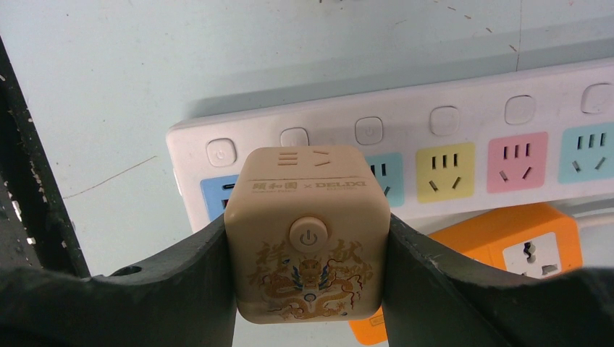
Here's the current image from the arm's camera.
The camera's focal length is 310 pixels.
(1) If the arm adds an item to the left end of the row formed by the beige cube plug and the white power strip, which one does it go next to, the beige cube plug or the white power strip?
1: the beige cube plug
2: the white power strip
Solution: 1
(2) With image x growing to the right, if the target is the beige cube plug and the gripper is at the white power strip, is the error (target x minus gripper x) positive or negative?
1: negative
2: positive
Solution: 1
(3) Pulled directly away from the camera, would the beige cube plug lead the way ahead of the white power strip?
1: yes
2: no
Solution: 2
